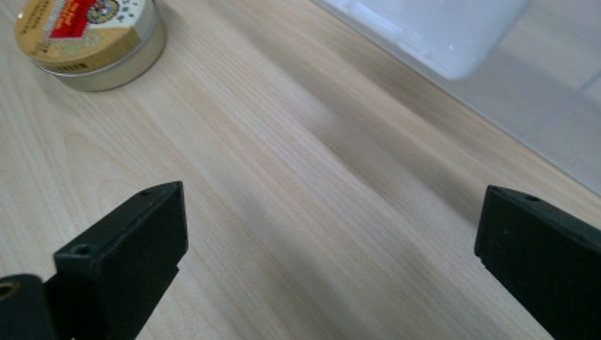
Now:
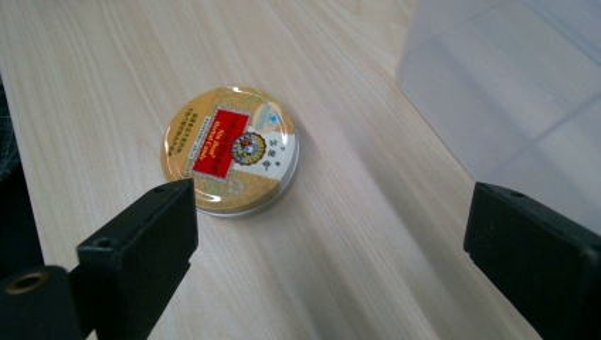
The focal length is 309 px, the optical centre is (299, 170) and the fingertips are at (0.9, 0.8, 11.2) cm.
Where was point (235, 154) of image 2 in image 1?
[90, 17]
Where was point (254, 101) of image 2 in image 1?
out of view
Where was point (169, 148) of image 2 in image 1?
[23, 27]
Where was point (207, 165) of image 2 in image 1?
[63, 31]
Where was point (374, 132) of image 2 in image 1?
out of view
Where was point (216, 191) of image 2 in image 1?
[73, 48]
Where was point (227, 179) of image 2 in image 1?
[83, 36]
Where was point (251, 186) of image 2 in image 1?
[107, 36]
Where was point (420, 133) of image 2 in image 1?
out of view
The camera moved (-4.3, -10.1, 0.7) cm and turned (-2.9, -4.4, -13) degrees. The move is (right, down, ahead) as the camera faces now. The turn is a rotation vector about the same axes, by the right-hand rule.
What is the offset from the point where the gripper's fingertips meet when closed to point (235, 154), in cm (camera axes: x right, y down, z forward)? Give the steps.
In image 1: (90, 17)
Lens distortion: small
Without the rotation = (90, 17) rotated by (2.9, 4.4, 13) degrees = (157, -36)
Parallax in y = -36 - 154 = -190 px
Pixels from centre = -36 - 170 = -206 px
Depth = (focal length * move down - pixels from centre * move ahead) / parallax = (309 * (-10.1) - (-206) * 0.7) / (-190) = (-3120.9 - (-144.2)) / (-190) = -2976.7 / (-190) = 15.7 cm
Right of the camera = (x - centre x) * depth / focal length = (235 - 299) * 15.7 / 309 = -3.3 cm
Down from the camera = (y - centre y) * depth / focal length = (154 - 170) * 15.7 / 309 = -0.8 cm
From the fingertips = (right, down, depth) - fingertips = (-3.3, -0.8, 15.7) - (0.9, 0.8, 11.2) = (-4.2, -1.6, 4.5) cm
Would the fingertips close on that exact spot? no
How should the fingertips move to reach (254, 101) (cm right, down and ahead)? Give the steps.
In image 1: out of view, so can't triangulate
Depth by eye: about 16.4 cm
Right of the camera = (x - centre x) * depth / focal length = (254 - 299) * 16.4 / 309 = -2.4 cm
Down from the camera = (y - centre y) * depth / focal length = (101 - 170) * 16.4 / 309 = -3.7 cm
From the fingertips = (right, down, depth) - fingertips = (-2.4, -3.7, 16.4) - (0.9, 0.8, 11.2) = (-3.3, -4.5, 5.2) cm
Would the fingertips close on that exact spot? no
